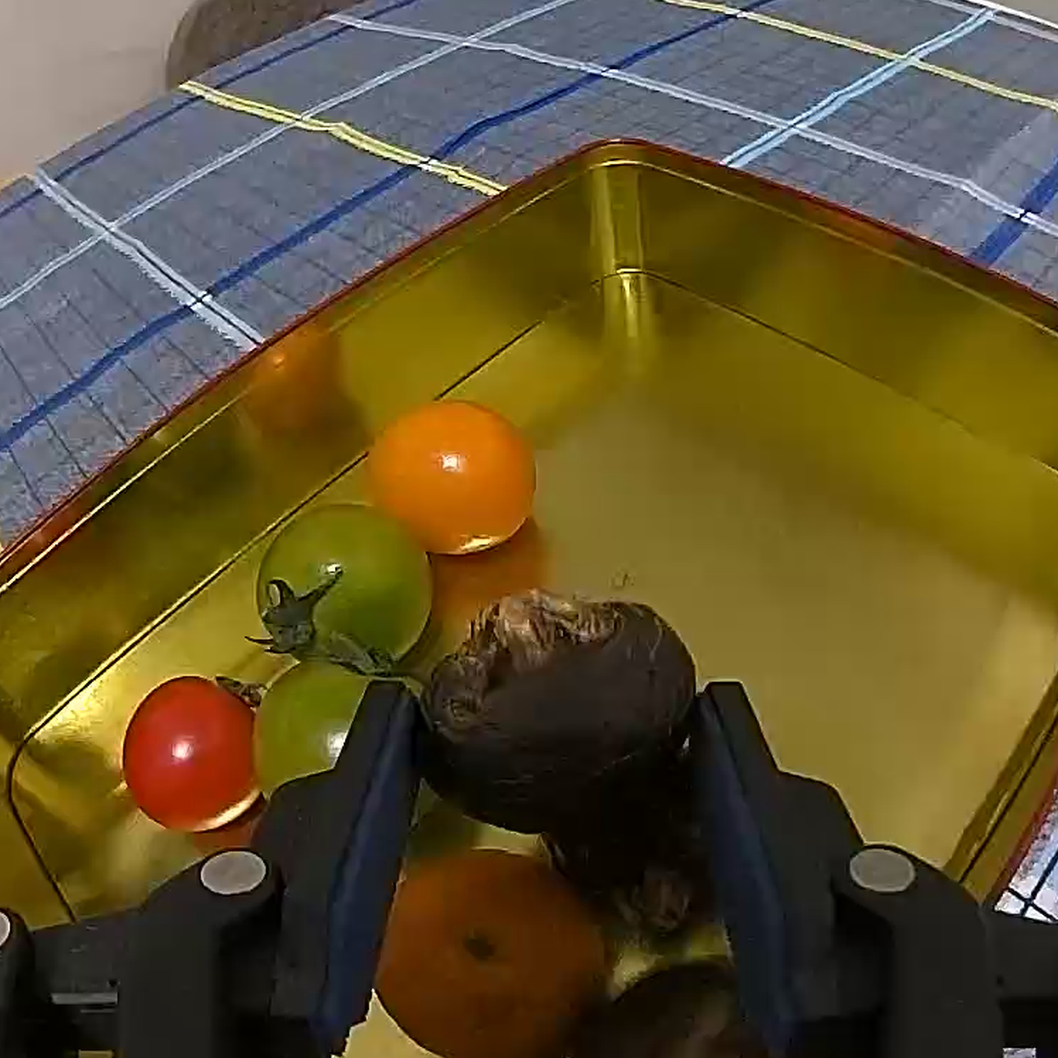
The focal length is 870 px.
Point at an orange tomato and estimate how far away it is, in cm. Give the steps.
Position in the image: (453, 474)
Edge pixels: (395, 419), (519, 532)
Span in the image = √((519 − 395)² + (532 − 419)²) = 168 px
True span ≈ 3.7 cm
Distance = focal length × true span / span in the image = 870 × 3.7 / 168 = 19.2 cm
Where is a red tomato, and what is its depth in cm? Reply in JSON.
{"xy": [188, 750], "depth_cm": 14.9}
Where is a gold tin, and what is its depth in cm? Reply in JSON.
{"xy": [910, 316], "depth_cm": 20.0}
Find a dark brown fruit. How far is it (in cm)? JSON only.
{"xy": [563, 705], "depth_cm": 10.4}
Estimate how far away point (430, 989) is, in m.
0.116
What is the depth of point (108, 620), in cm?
18.5
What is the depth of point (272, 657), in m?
0.190
